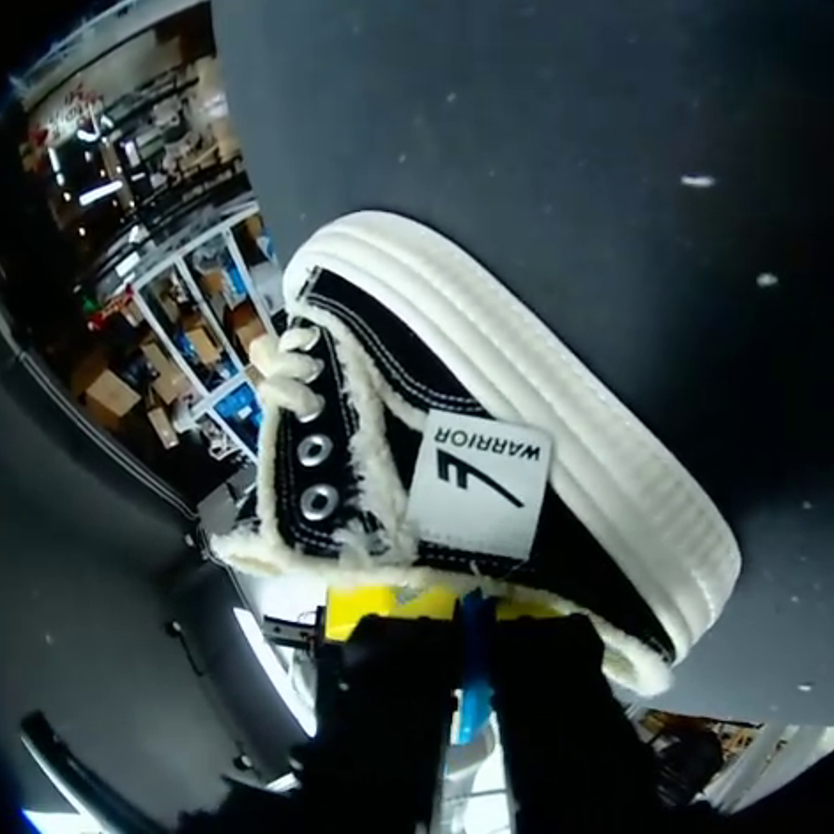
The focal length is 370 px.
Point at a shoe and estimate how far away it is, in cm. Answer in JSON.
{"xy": [403, 343], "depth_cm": 11.5}
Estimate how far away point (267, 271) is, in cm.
211.9
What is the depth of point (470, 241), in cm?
11.4
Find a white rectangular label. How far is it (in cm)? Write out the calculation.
Location: (477, 488)
Endpoints: (465, 550), (491, 422)
Apparent span = √((491 - 465)² + (550 - 422)²) = 131 px
Physical span ≈ 3.4 cm
Depth = focal length × physical span / apparent span = 370 × 3.4 / 131 = 9.6 cm
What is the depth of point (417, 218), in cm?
12.7
